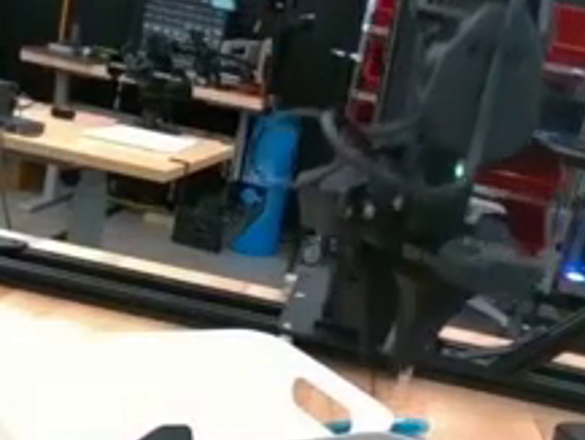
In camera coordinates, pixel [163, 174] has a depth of 2.0 m.
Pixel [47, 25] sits 4.7 m from the camera.
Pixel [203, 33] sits 4.7 m from the camera.
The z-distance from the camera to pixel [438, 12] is 0.5 m.
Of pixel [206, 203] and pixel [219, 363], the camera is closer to pixel [219, 363].
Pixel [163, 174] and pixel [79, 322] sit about 1.3 m from each other.
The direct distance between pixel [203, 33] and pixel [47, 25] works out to 0.8 m.
